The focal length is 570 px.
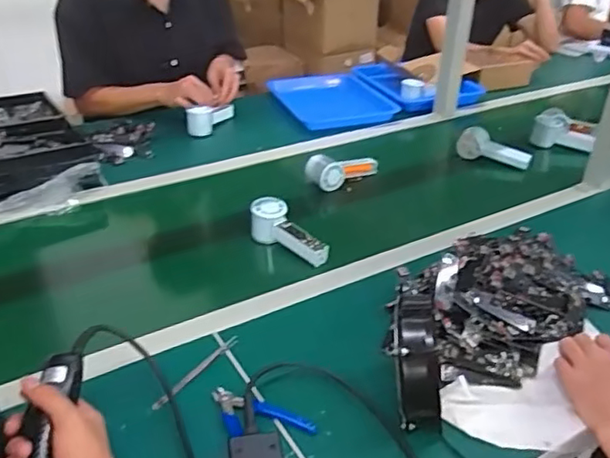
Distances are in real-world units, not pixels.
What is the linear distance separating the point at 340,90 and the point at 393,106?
193 millimetres

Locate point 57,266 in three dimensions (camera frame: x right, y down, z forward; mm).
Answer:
(-398, 61, 923)

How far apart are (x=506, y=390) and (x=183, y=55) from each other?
3.777 ft

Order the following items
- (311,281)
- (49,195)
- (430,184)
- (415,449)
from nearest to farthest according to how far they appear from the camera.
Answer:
1. (415,449)
2. (311,281)
3. (49,195)
4. (430,184)

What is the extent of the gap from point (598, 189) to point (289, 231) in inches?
24.52

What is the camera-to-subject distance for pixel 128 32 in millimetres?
1394

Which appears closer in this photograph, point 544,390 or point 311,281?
point 544,390

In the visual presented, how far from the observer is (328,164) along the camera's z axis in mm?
1096

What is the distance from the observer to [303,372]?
681mm

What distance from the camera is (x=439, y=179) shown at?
1182 millimetres

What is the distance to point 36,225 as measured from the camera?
103.6 cm

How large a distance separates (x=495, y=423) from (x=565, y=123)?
90.0 centimetres

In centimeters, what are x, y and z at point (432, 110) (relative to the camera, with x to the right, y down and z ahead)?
(32.6, -30.1, 146.7)

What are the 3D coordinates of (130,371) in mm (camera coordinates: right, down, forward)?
(-209, 171, 690)

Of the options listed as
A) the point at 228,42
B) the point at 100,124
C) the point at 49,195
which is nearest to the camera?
the point at 49,195

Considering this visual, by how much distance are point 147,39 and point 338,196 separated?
67.8 cm

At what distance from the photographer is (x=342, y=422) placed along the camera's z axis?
2.068 ft

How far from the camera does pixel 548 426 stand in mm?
616

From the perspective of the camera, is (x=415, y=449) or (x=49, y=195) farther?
(x=49, y=195)

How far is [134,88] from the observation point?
1.374 meters

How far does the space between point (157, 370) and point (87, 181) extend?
52.0cm

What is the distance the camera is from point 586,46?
2011 millimetres

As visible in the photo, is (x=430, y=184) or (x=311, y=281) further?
(x=430, y=184)
